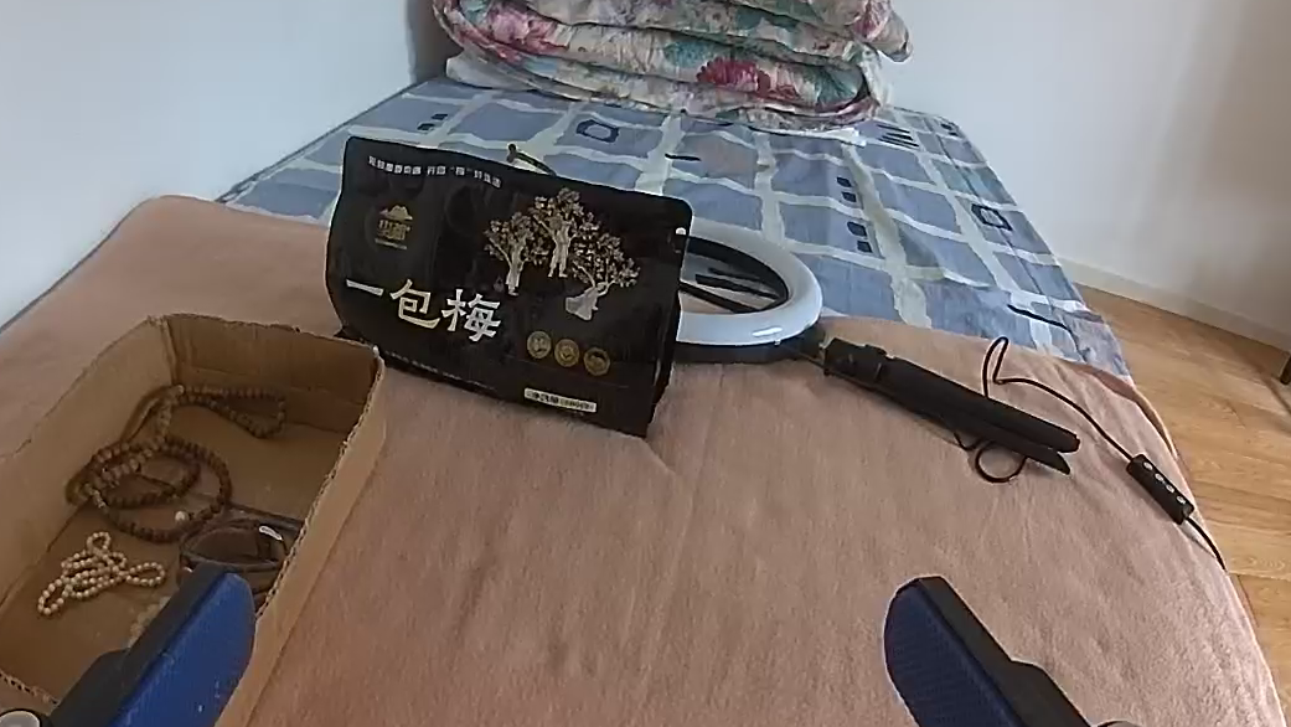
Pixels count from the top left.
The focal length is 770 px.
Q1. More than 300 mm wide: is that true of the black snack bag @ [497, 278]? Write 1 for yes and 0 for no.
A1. 0

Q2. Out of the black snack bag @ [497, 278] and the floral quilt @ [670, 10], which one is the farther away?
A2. The floral quilt.

